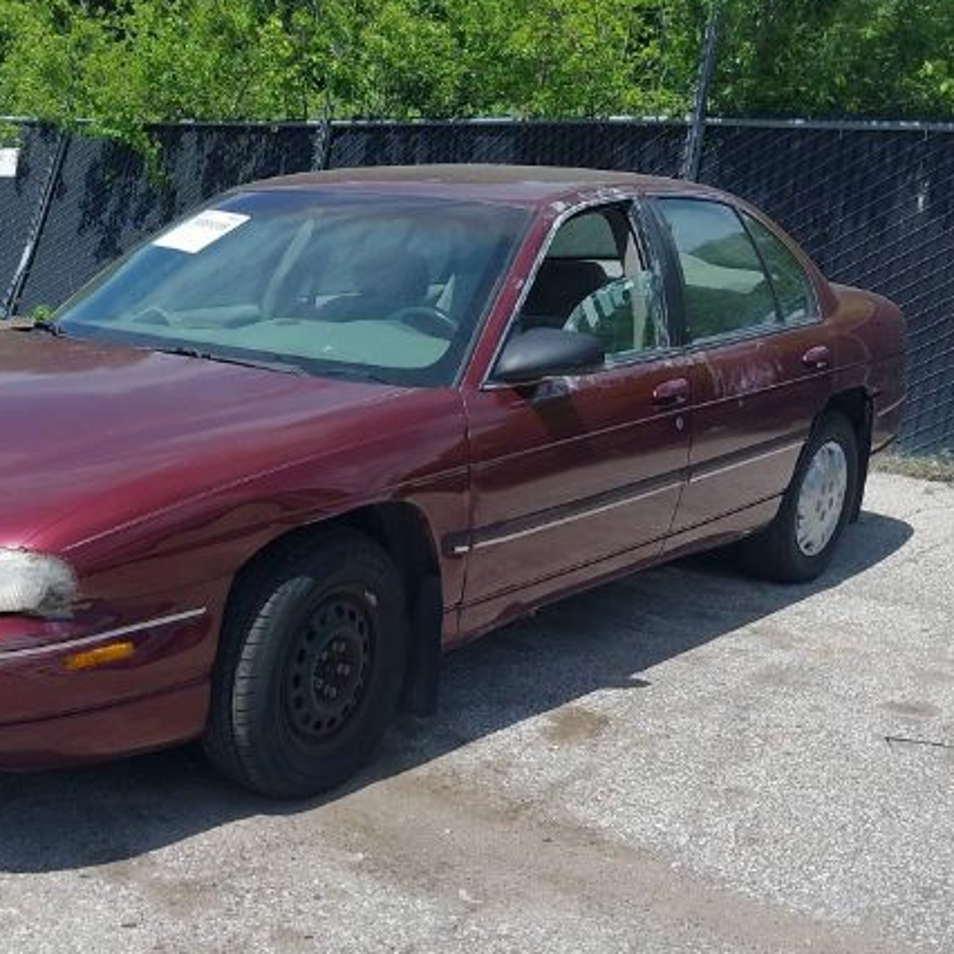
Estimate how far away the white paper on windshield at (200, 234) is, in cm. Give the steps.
Endpoints: (151, 243), (249, 215)
True size ≈ 33.9 cm
Apparent size = sqrt((249 - 151)^2 + (243 - 215)^2) = 102 px
Focal length ≈ 1700 px
Distance from the camera = focal length * true size / apparent size = 1700 * 33.9 / 102 = 565.0 cm
